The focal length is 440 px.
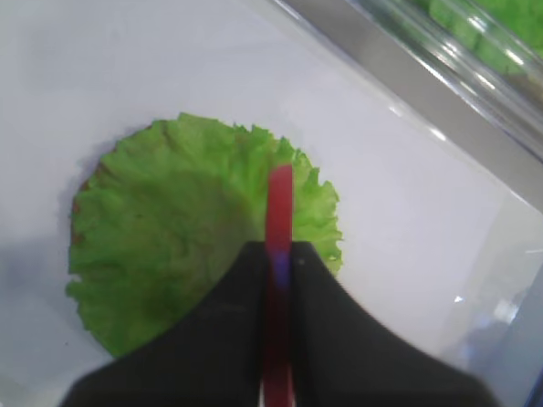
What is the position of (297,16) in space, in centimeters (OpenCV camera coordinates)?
(1.3, -9.7, 22.9)

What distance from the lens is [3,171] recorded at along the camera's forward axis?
7.65 inches

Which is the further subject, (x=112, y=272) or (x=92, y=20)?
(x=92, y=20)

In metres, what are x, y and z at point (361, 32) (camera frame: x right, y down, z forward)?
(0.045, -0.086, 0.219)

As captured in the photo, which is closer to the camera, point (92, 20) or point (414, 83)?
point (92, 20)

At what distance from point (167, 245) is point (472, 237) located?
16.5cm

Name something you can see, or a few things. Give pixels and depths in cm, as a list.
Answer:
- slice (279, 215): 12.1 cm
- frilly green lettuce leaf (186, 234): 19.3 cm

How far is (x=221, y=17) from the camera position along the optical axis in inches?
8.65

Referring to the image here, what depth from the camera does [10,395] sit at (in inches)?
7.53

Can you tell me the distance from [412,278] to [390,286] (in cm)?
1.3

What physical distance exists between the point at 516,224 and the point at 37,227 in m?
0.25

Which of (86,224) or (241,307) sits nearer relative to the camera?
(241,307)

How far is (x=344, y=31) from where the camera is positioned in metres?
0.22

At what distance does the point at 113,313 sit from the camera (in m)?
0.18

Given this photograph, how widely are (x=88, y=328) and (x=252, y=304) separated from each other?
0.409ft

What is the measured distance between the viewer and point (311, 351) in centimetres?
6.8

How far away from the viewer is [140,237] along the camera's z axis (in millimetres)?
188

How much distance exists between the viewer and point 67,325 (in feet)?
0.65
